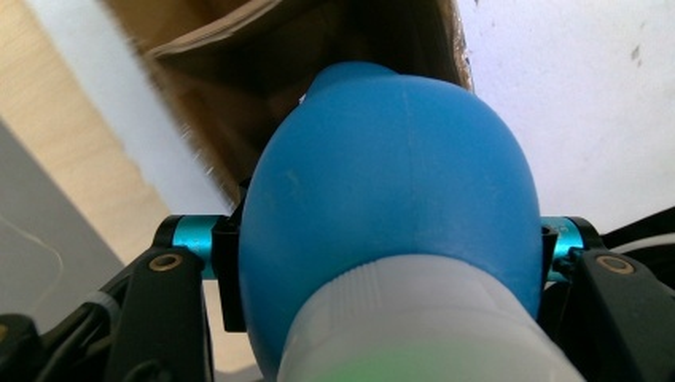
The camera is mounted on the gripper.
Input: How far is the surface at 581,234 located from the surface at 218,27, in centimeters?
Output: 11.8 cm
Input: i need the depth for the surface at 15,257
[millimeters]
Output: 346 mm
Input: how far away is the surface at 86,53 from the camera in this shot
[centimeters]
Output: 26.1 cm
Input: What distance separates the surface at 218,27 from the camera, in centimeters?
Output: 10.6 cm
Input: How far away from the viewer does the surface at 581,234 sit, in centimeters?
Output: 8.7 cm
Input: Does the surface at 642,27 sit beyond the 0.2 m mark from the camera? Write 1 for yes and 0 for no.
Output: 1
